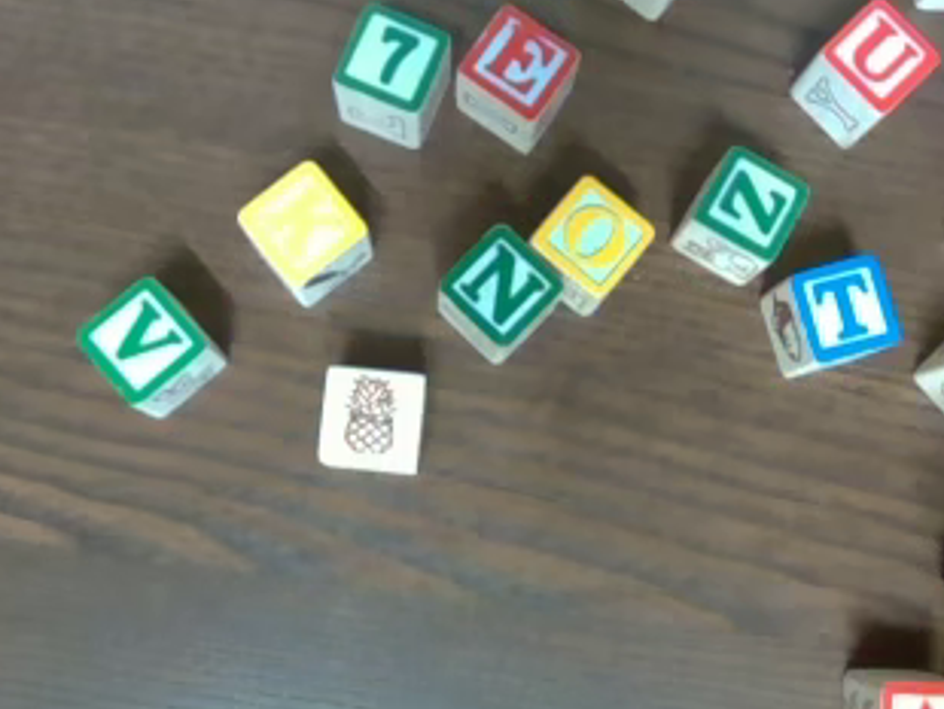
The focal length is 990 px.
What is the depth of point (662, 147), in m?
0.348
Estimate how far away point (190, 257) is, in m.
0.335
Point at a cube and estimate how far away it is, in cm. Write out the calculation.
Location: (875, 65)
Endpoints: (832, 42), (897, 107)
Size in pixels = √((897 - 832)² + (107 - 42)²) = 92 px
Physical size ≈ 3.0 cm
Distance from the camera = focal length × physical size / size in pixels = 990 × 3.0 / 92 = 32.3 cm
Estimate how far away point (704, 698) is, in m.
0.333
